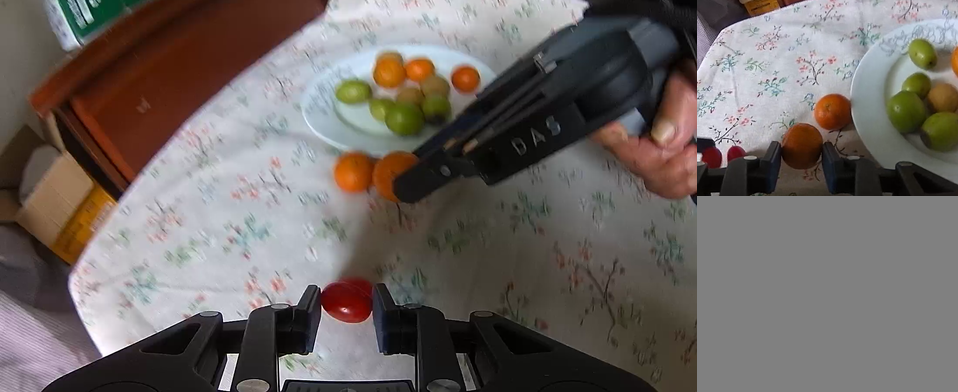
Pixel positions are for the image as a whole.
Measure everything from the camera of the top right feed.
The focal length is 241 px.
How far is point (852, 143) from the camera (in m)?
0.194
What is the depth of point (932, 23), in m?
0.239
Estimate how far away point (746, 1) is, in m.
0.529
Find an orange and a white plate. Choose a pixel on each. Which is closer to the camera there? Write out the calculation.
Orange: pixel (802, 145), depth ≈ 14.1 cm
White plate: pixel (867, 106), depth ≈ 19.9 cm
Comparison: 14.1 < 19.9
Answer: orange
